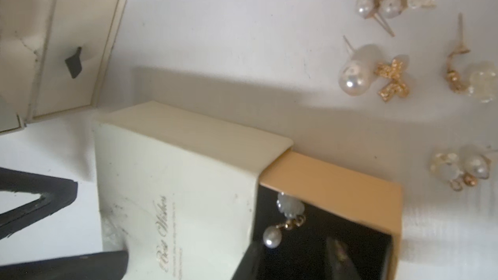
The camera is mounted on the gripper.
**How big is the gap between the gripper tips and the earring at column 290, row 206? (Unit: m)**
0.018

